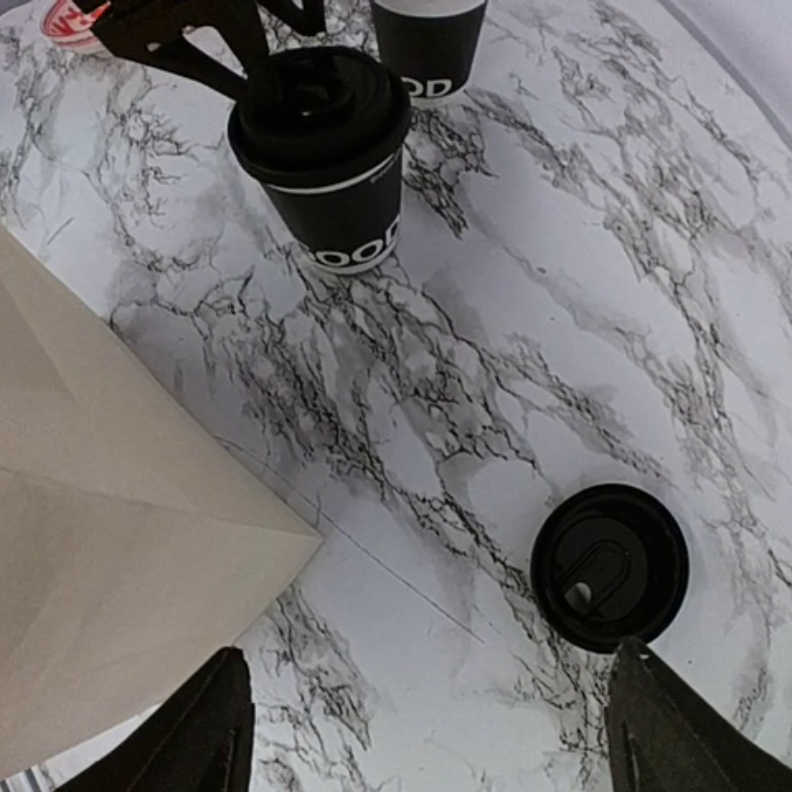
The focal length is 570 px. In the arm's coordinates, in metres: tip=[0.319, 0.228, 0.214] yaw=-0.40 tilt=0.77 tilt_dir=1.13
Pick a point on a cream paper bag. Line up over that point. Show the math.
Cream paper bag: at (96, 545)
Where the gripper would land: (413, 609)
Gap right in the image ≈ -0.060 m
Gap up in the image ≈ 0.021 m
Image right, in the arm's axes = (cos(yaw), sin(yaw)) = (cos(-0.40), sin(-0.40)) = (0.921, -0.389)
Image up, in the arm's axes = (-sin(yaw), cos(yaw)) = (0.389, 0.921)
Move = gap right × image right + gap up × image up = -0.060 × (0.921, -0.389) + 0.021 × (0.389, 0.921) = (-0.047, 0.043) m
Goal = tip + move = (0.319, 0.228) + (-0.047, 0.043) = (0.272, 0.271) m
Length of the move = √((-0.047)² + 0.043²) = 0.064 m
Lined up before moving (within 0.02 m)? 0.064 ≥ 0.02, so no
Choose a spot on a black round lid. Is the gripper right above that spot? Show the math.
Black round lid: at (609, 560)
Where the gripper would land: (413, 609)
Gap right in the image ≈ 0.107 m
Gap up in the image ≈ 0.022 m
Image right, in the arm's axes = (cos(yaw), sin(yaw)) = (cos(-0.40), sin(-0.40)) = (0.921, -0.389)
Image up, in the arm's axes = (-sin(yaw), cos(yaw)) = (0.389, 0.921)
Move = gap right × image right + gap up × image up = 0.107 × (0.921, -0.389) + 0.022 × (0.389, 0.921) = (0.107, -0.021) m
Goal = tip + move = (0.319, 0.228) + (0.107, -0.021) = (0.426, 0.207) m
Length of the move = √(0.107² + (-0.021)²) = 0.109 m
Lined up (within 0.02 m)? 0.109 ≥ 0.02, so no
